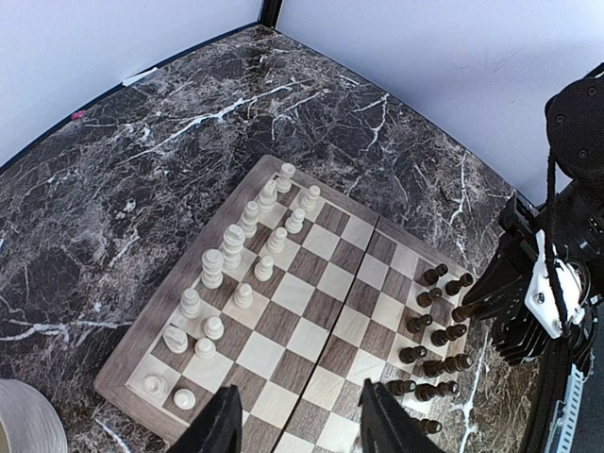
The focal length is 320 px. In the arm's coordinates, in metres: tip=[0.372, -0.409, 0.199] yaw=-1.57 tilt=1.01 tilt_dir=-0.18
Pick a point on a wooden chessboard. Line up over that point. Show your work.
Wooden chessboard: at (322, 329)
Spot straight below the gripper: (243, 406)
Error right in the image ≈ 0.061 m
Error up in the image ≈ 0.066 m
Image right, in the arm's axes = (cos(yaw), sin(yaw)) = (cos(-1.57), sin(-1.57)) = (0.001, -1.000)
Image up, in the arm's axes = (-sin(yaw), cos(yaw)) = (1.000, 0.001)
Move = error right × image right + error up × image up = 0.061 × (0.001, -1.000) + 0.066 × (1.000, 0.001) = (0.066, -0.061) m
Goal = tip + move = (0.372, -0.409) + (0.066, -0.061) = (0.438, -0.470) m
Length of the move = √(0.066² + (-0.061)²) = 0.090 m
Lined up to begin with (within 0.02 m)? 0.090 ≥ 0.02, so no
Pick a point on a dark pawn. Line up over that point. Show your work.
Dark pawn: at (454, 332)
Spot straight below the gripper: (243, 406)
Error right in the image ≈ 0.177 m
Error up in the image ≈ 0.053 m
Image right, in the arm's axes = (cos(yaw), sin(yaw)) = (cos(-1.57), sin(-1.57)) = (0.001, -1.000)
Image up, in the arm's axes = (-sin(yaw), cos(yaw)) = (1.000, 0.001)
Move = error right × image right + error up × image up = 0.177 × (0.001, -1.000) + 0.053 × (1.000, 0.001) = (0.053, -0.177) m
Goal = tip + move = (0.372, -0.409) + (0.053, -0.177) = (0.425, -0.586) m
Length of the move = √(0.053² + (-0.177)²) = 0.185 m
Lined up to begin with (within 0.02 m)? 0.185 ≥ 0.02, so no
